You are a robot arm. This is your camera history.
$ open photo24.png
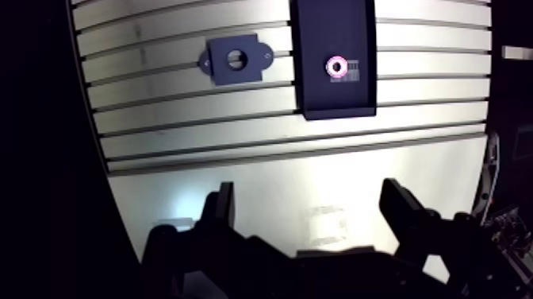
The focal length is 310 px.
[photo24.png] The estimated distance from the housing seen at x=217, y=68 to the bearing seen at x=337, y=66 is 19.5 cm.
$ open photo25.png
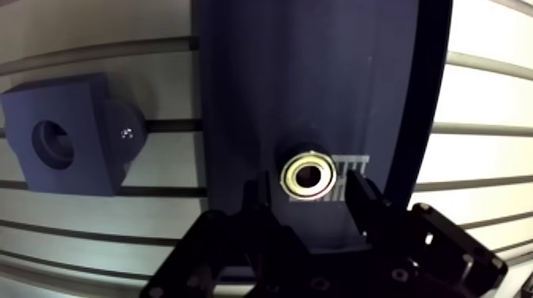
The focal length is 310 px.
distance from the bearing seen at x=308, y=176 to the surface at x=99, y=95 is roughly 13.3 cm
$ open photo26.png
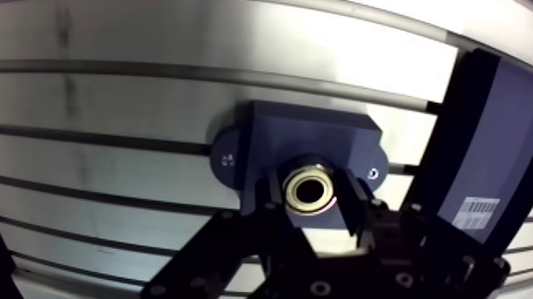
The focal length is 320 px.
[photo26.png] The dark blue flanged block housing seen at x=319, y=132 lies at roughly 17.2 cm from the camera.
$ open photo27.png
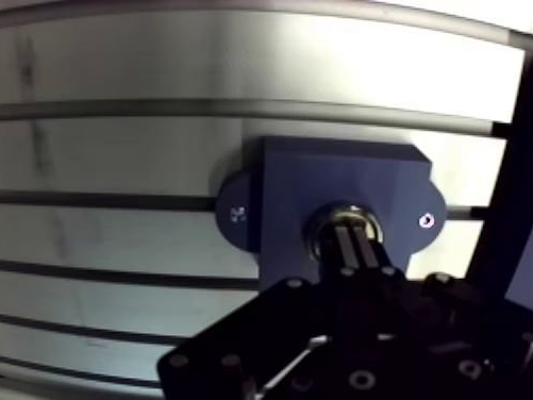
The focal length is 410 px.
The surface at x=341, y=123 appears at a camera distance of 18.8 cm.
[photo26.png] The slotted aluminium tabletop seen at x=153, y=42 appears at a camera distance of 16.5 cm.
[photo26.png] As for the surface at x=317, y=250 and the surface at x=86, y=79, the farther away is the surface at x=317, y=250.
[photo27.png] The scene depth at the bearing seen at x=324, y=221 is 17.5 cm.
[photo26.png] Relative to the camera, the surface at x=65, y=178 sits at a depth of 20.4 cm.
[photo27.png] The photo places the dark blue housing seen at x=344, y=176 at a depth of 17.3 cm.
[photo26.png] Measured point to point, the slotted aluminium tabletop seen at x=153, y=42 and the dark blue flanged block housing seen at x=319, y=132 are 10.6 cm apart.
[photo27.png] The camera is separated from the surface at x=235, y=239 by 20.1 cm.
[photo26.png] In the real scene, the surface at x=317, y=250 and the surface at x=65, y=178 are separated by 20.9 cm, point to point.
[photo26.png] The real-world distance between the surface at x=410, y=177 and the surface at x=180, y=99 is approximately 17.1 cm.
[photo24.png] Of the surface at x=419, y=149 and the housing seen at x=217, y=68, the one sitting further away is the surface at x=419, y=149.
